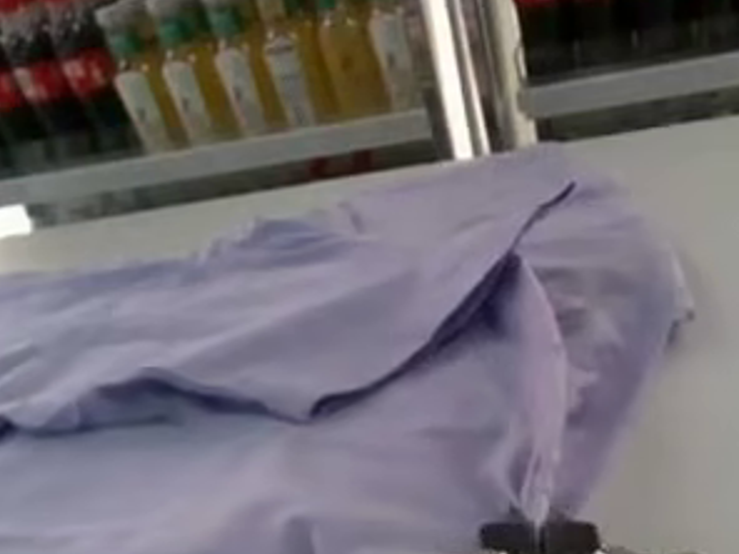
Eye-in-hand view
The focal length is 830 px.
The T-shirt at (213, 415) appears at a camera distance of 34.7 cm.
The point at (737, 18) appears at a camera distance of 96.3 cm.
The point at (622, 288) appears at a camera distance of 34.4 cm.
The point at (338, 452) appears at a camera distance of 29.6 cm.
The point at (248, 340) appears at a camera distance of 36.6 cm.
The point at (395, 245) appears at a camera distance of 46.1 cm.
